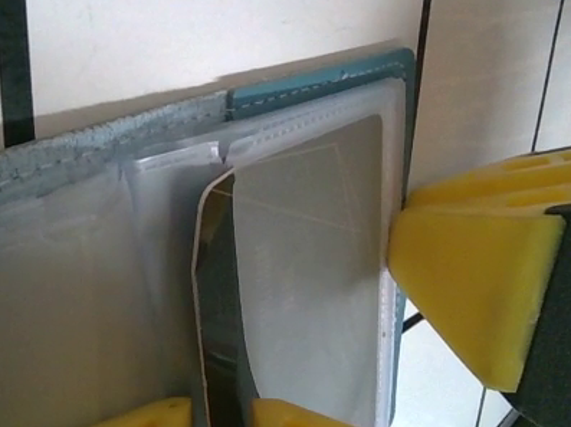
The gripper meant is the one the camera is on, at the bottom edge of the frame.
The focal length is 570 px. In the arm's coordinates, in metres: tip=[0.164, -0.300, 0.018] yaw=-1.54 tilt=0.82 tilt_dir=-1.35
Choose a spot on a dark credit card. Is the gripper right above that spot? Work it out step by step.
Dark credit card: pixel (213, 328)
Spot straight below the gripper: (220, 424)
Error right in the image: about 0.001 m
Error up in the image: about 0.016 m
Image right, in the arm's axes = (cos(yaw), sin(yaw)) = (cos(-1.54), sin(-1.54)) = (0.031, -1.000)
Image up, in the arm's axes = (-sin(yaw), cos(yaw)) = (1.000, 0.031)
Move = error right * image right + error up * image up = 0.001 * (0.031, -1.000) + 0.016 * (1.000, 0.031) = (0.016, -0.001) m
Target = tip + move = (0.164, -0.300) + (0.016, -0.001) = (0.180, -0.301) m
Length of the move = sqrt(0.016^2 + (-0.001)^2) = 0.016 m
Lined up (within 0.02 m)? 0.016 < 0.02, so yes
